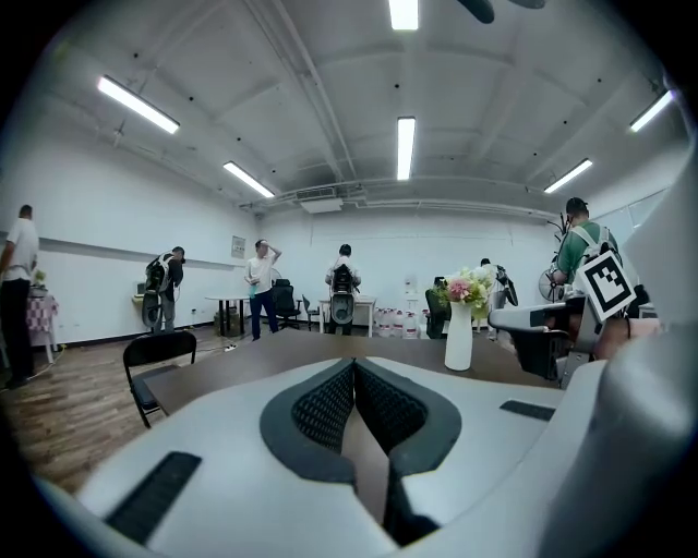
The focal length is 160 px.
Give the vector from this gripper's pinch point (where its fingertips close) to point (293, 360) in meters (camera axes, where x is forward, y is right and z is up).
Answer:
(0.462, -0.223, -0.267)

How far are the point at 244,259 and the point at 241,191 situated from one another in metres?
1.67

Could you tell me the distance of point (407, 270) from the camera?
3.29 metres

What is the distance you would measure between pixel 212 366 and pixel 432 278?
3470 mm

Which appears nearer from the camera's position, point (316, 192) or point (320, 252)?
point (316, 192)

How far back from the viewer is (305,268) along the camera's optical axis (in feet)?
12.48

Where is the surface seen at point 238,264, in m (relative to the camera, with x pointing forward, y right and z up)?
(3.582, -2.741, 0.301)

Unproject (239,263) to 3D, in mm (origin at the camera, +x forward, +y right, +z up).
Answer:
(3610, -2729, 330)

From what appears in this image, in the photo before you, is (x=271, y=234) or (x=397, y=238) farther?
(x=271, y=234)

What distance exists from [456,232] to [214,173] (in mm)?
5089

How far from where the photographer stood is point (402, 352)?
0.65 meters

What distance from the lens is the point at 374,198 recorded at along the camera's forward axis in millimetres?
3455

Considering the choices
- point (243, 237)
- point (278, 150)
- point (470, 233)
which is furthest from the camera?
point (243, 237)

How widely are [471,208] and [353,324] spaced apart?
3.48 meters

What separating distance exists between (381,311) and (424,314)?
855 millimetres

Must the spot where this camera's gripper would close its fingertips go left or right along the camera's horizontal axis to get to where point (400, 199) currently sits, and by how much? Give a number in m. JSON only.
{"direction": "right", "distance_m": 0.959}

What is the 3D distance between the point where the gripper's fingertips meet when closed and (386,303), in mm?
3315

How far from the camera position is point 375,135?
7.210 ft

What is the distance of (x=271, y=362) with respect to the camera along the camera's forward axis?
536 mm

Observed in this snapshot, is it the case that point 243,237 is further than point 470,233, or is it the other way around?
point 243,237

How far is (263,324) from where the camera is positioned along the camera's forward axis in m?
3.41

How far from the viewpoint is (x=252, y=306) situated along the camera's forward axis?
92.16 inches

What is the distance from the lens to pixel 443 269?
311.6 centimetres

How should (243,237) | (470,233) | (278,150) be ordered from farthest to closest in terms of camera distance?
1. (243,237)
2. (470,233)
3. (278,150)

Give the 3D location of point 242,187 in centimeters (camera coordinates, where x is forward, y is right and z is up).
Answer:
(299.1, -236.4, 195.0)

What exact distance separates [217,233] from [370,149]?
3534 mm

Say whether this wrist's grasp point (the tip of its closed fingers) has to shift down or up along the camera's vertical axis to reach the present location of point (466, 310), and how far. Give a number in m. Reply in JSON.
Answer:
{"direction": "down", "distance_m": 0.054}
